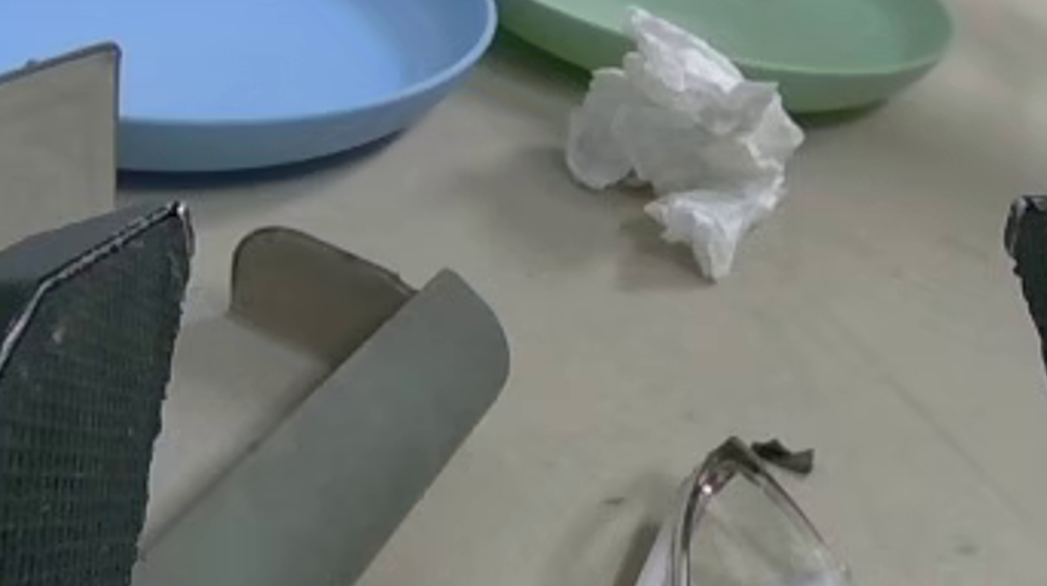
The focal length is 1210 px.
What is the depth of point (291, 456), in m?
0.180
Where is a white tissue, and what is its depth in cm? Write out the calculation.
Pixel: (676, 123)
Edge pixels: (593, 86), (778, 206)
Span in pixels = sqrt((778 - 593)^2 + (206 - 86)^2) = 221 px
Real span: about 5.7 cm
Depth = focal length * real span / span in pixels = 1210 * 5.7 / 221 = 31.2 cm
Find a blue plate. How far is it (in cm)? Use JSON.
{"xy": [291, 22], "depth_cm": 36.7}
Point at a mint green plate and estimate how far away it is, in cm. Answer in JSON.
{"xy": [819, 16], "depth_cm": 45.3}
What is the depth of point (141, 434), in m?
0.090
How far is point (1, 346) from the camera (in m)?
0.069
